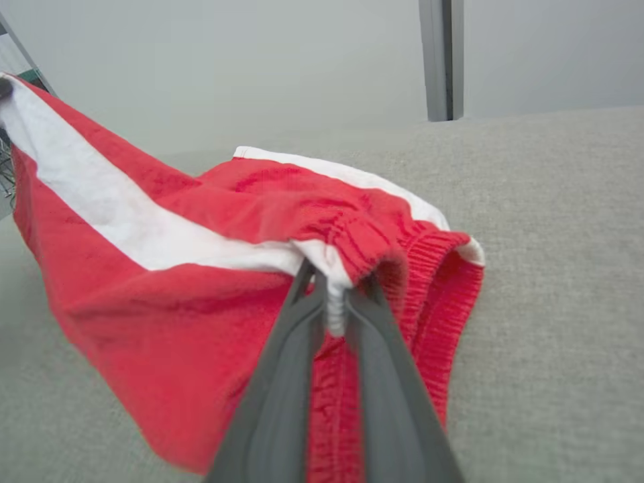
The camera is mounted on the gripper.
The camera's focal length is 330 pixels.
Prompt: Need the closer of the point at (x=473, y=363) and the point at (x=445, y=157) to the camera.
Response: the point at (x=473, y=363)

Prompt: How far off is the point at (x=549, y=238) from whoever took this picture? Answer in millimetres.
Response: 166 millimeters

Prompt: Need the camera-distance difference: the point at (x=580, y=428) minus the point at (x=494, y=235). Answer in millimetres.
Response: -75 millimeters

